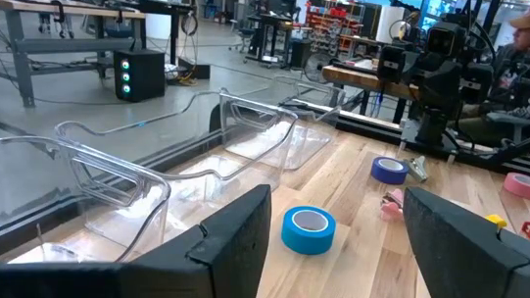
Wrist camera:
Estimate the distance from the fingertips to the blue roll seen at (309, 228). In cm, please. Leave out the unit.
26.7
